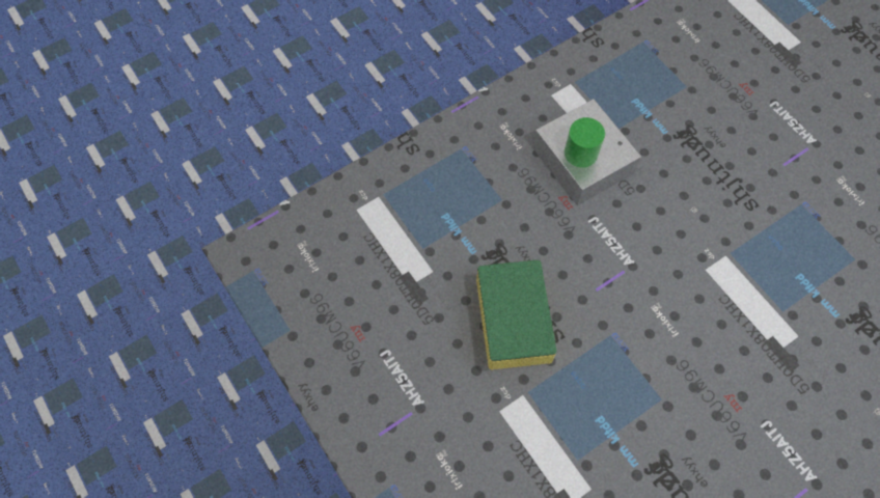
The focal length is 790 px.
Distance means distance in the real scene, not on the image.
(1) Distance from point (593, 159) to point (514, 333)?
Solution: 21.6 cm
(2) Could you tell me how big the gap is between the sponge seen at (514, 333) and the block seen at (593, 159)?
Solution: 9.7 cm
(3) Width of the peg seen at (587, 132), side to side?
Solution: 3.9 cm
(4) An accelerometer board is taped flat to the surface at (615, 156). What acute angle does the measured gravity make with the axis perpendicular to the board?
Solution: 0 degrees
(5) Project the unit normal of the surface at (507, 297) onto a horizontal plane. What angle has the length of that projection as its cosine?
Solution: 90 degrees
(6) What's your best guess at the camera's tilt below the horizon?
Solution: 66 degrees
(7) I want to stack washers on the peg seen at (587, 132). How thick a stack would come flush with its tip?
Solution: 4.2 cm
